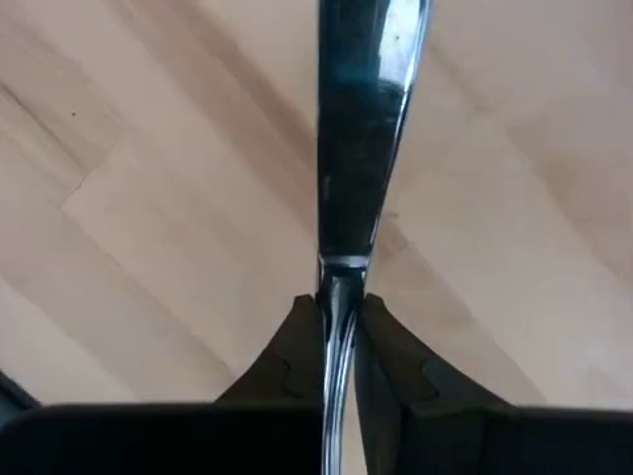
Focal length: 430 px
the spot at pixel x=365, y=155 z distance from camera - 8.4 cm
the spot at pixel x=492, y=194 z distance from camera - 14.8 cm
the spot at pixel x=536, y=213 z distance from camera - 15.0 cm
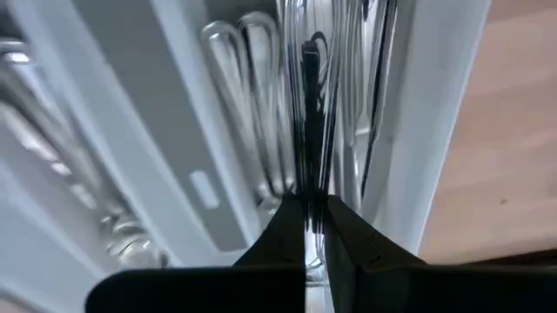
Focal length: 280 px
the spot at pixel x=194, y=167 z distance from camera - 19.9 cm
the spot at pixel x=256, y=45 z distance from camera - 14.4 cm
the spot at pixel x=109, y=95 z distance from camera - 15.8 cm
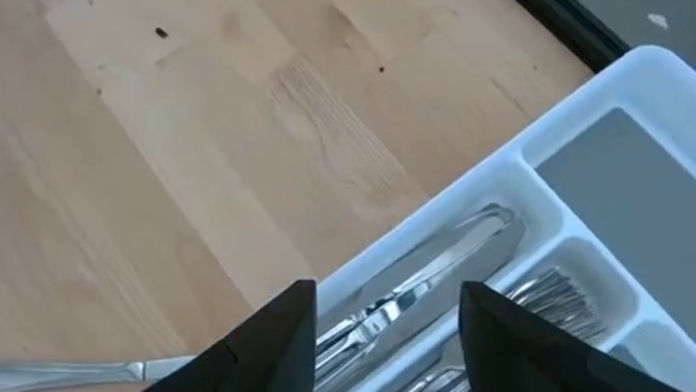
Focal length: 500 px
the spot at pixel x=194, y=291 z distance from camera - 32.7 cm
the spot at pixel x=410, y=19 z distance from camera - 38.9 cm
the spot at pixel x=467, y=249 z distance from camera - 31.0 cm
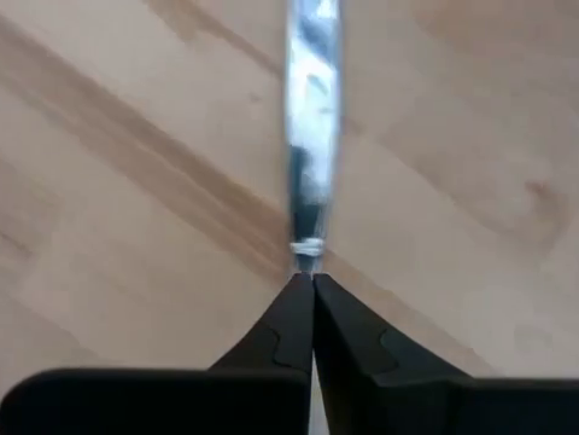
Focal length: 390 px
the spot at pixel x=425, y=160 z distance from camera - 16.3 cm
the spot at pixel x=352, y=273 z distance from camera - 16.6 cm
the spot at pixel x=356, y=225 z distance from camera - 16.3 cm
